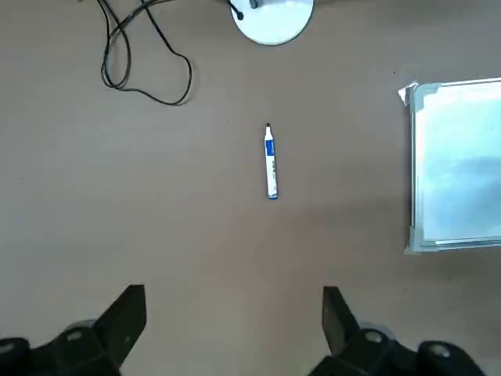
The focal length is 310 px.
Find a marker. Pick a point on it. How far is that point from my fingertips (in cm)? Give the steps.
Where the fingertips would meet: at (235, 291), depth ≈ 15.6 cm
Marker: at (268, 137), depth ≈ 53.8 cm
Forward = object depth - fingertip depth = 53.8 - 15.6 = 38.2 cm
Right of the fingertips ≈ 3.8 cm
Down from the fingertips ≈ -14.8 cm
Distance = √(forward² + right² + down²) = √(38.2² + 3.8² + (-14.8)²) = 41.1 cm
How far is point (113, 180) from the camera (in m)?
0.574
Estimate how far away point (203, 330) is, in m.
0.612
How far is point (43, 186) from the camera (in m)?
0.583
